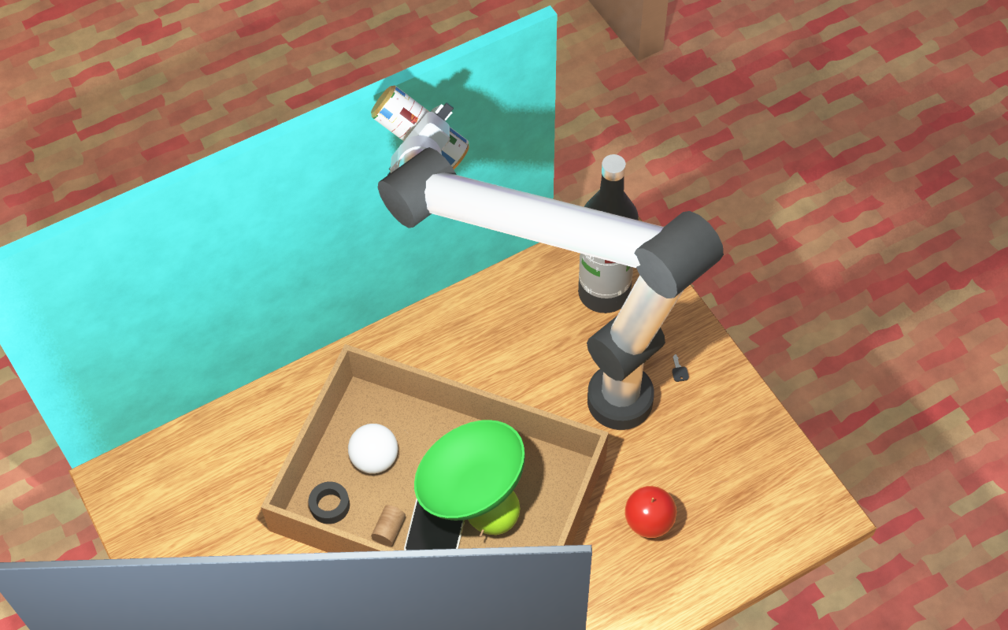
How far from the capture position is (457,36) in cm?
340.8

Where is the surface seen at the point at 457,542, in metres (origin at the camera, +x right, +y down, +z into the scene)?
(-0.061, 0.297, 2.001)

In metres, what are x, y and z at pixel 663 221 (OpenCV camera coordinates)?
(0.326, -0.191, 3.135)

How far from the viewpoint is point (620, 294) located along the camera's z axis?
2165 mm

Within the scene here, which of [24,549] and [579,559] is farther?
[24,549]

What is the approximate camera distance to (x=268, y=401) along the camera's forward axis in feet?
6.986

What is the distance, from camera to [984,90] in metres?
3.303

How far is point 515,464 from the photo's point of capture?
77.44 inches

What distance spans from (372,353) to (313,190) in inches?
12.66

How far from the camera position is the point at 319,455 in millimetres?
2080

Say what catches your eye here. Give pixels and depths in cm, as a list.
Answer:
- key (679, 371): 214.1 cm

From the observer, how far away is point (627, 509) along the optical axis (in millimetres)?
1988

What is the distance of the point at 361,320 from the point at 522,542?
2.387ft

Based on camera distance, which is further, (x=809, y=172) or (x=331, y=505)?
(x=809, y=172)

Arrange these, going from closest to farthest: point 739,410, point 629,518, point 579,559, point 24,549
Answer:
point 579,559
point 629,518
point 739,410
point 24,549

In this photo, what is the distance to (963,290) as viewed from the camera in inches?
119.55

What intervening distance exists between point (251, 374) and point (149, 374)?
20.6 centimetres

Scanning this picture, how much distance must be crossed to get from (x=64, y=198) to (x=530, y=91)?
1.266 meters
